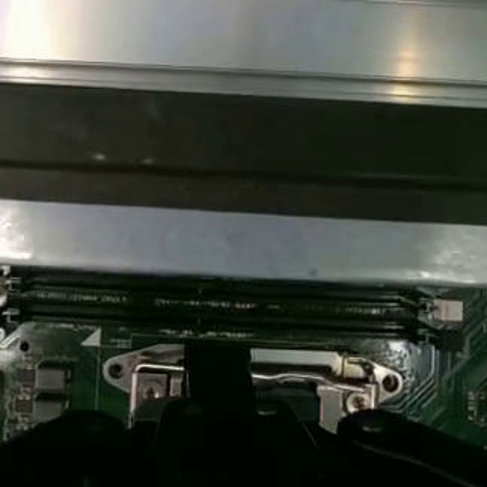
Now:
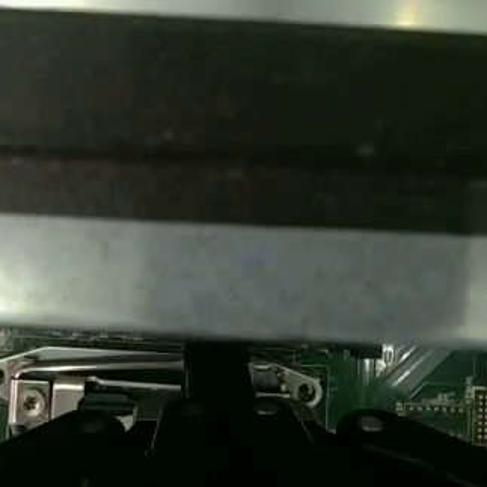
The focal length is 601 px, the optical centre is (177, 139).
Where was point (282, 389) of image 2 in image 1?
[370, 380]
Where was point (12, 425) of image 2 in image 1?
[133, 413]
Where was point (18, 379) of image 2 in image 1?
[138, 372]
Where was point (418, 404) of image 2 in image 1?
out of view
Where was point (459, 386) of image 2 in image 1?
out of view
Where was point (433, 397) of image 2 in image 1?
out of view
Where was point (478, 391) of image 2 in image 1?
out of view
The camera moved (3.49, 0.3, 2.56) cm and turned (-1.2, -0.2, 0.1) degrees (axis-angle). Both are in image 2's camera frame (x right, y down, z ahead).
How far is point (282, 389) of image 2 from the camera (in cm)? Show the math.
Match in image 1: (370, 380)
Lens distortion: small
With the camera's turn undone = (370, 380) rotated by (1.2, 0.2, -0.1) degrees = (371, 365)
Parallax in x = 371 − 282 = 89 px
Pixels from centre = 371 − 177 = 194 px
Depth = (focal length × move right − pixels from centre × move ahead) / parallax = (601 × 3.49 − 194 × 2.56) / 89 = (2097.49 − 496.64) / 89 = 1600.85 / 89 = 18.0 cm
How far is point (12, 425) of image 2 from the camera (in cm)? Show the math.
Match in image 1: (133, 413)
Lens distortion: small
With the camera's turn undone = (133, 413) rotated by (1.2, 0.2, -0.1) degrees = (136, 398)
Parallax in x = 136 − 12 = 124 px
Pixels from centre = 136 − 177 = -41 px
Depth = (focal length × move right − pixels from centre × move ahead) / parallax = (601 × 3.49 − (-41) × 2.56) / 124 = (2097.49 − (-104.96)) / 124 = 2202.45 / 124 = 17.8 cm
